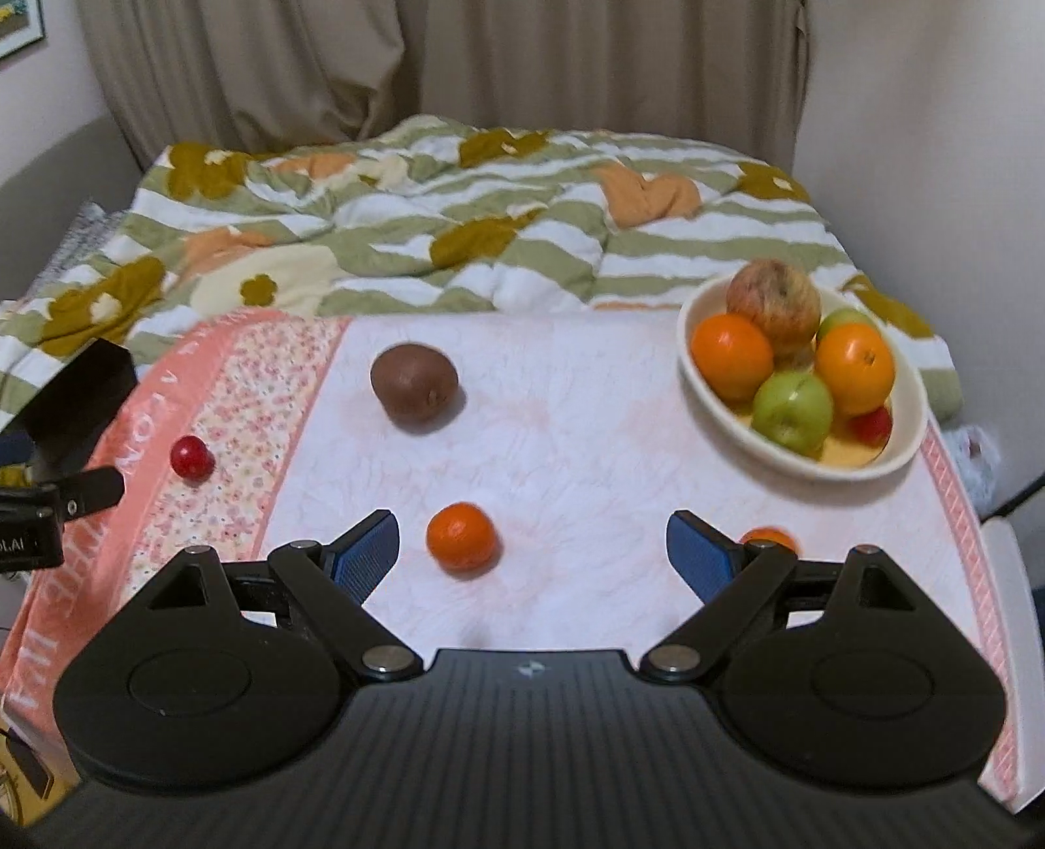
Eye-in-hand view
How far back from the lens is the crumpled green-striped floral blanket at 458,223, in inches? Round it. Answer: about 33 inches
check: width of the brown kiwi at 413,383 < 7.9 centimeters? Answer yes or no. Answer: yes
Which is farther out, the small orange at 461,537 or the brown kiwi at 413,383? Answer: the brown kiwi
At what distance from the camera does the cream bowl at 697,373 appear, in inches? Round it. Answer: about 11 inches
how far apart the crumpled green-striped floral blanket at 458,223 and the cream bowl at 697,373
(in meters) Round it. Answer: about 0.66 meters
